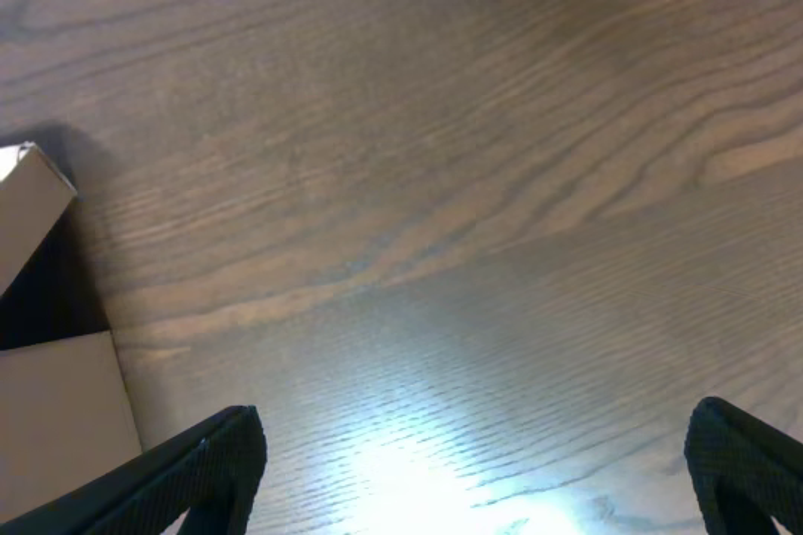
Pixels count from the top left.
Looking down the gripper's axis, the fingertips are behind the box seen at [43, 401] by 0.143 metres.
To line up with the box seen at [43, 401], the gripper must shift left.
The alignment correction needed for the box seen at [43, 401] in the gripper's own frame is 0.245 metres to the left and 0.113 metres down.
